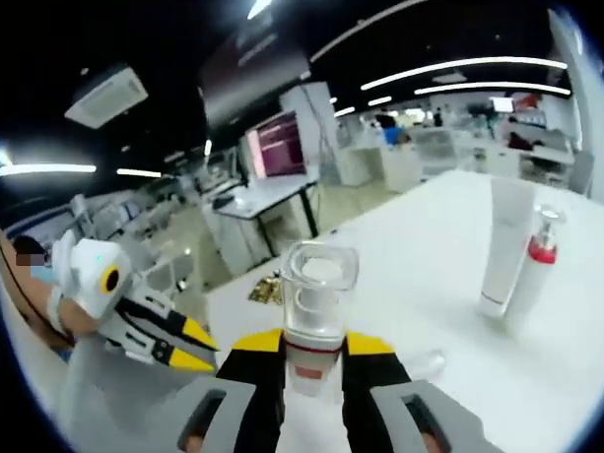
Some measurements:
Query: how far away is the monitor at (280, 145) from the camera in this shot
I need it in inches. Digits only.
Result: 26.4
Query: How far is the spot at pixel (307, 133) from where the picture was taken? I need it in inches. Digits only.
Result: 23.6
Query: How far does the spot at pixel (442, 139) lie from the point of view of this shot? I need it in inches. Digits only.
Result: 54.0
